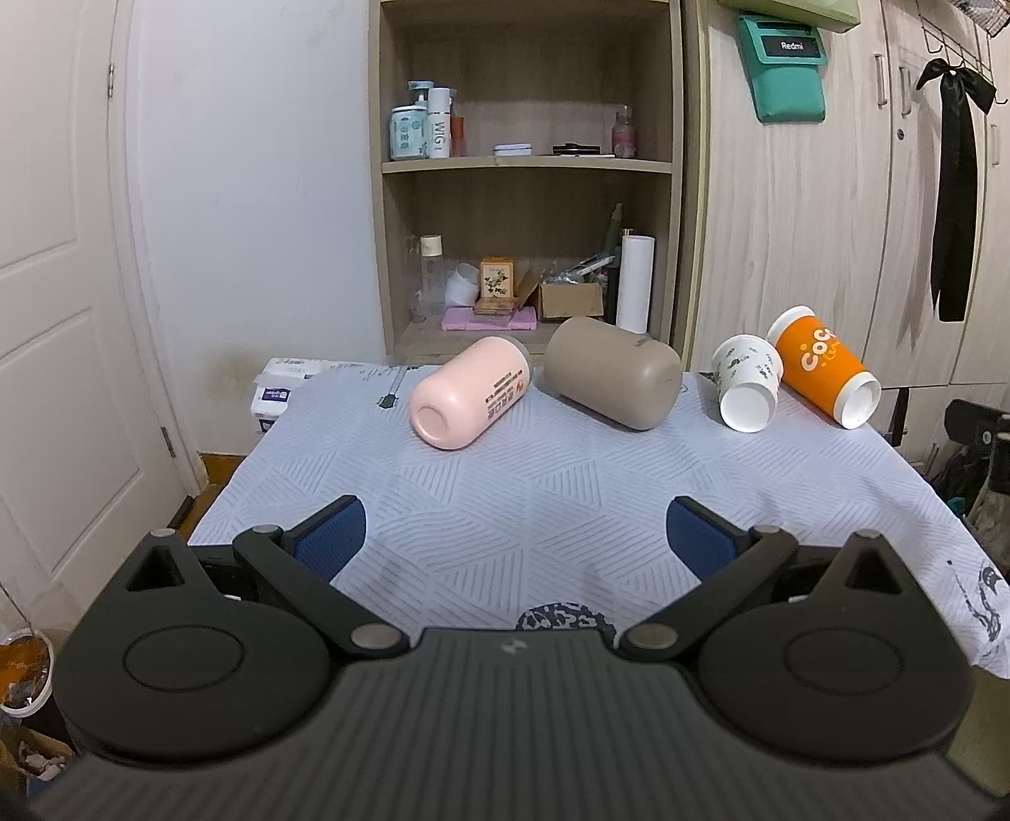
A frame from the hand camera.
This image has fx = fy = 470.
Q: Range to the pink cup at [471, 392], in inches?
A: Estimated at 13.6 inches.
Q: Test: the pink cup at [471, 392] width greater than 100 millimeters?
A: no
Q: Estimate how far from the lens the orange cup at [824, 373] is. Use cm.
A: It's about 38.9 centimeters away.
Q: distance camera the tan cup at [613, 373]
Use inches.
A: Estimated at 14.4 inches.
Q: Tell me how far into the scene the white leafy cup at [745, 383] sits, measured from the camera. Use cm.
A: It's 36.0 centimeters away.
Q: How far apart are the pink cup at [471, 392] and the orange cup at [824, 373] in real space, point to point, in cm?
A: Roughly 34.1 centimeters.
